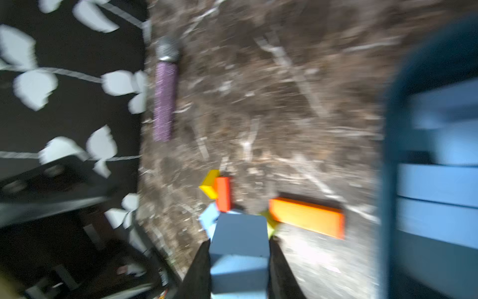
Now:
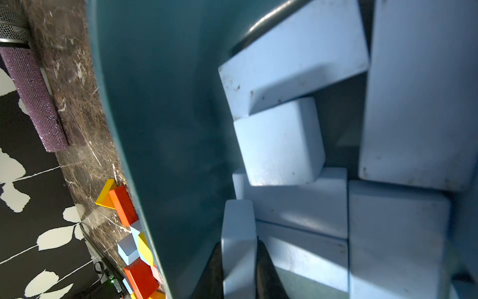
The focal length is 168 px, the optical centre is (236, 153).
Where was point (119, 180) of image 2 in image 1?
[224, 171]
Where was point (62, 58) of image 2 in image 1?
[207, 76]
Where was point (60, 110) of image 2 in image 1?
[176, 111]
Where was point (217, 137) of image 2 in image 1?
[395, 138]
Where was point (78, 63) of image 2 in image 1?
[227, 81]
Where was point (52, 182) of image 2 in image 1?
[127, 168]
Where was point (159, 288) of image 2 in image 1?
hidden
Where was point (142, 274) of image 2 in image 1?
hidden
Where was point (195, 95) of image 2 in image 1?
[396, 109]
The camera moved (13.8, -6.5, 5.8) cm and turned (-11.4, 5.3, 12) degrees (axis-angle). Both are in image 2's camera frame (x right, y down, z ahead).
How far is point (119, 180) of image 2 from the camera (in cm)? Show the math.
Match in image 1: (224, 171)
Lens distortion: small
With the camera's turn undone = (224, 171) rotated by (11.4, -5.3, -12) degrees = (209, 141)
Disparity in x = 209 − 119 = 90 px
Pixels from centre = 209 − 236 = -27 px
Depth = (focal length × move right − pixels from centre × move ahead) / disparity = (168 × 13.8 − (-27) × 5.8) / 90 = (2318.4 − (-156.6)) / 90 = 2475 / 90 = 27.5 cm
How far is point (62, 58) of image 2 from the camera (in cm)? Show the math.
Match in image 1: (207, 76)
Lens distortion: small, but non-square pixels can throw off triangulation
Estimated depth ≈ 25.6 cm
